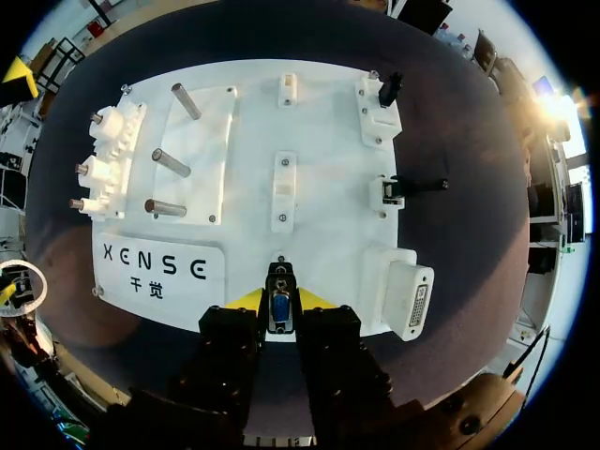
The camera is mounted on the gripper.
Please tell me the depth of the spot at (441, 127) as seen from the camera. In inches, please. roughly 6 inches
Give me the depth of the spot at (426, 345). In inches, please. roughly 6 inches
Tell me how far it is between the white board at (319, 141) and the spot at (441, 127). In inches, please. roughly 6 inches
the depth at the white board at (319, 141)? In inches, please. roughly 6 inches
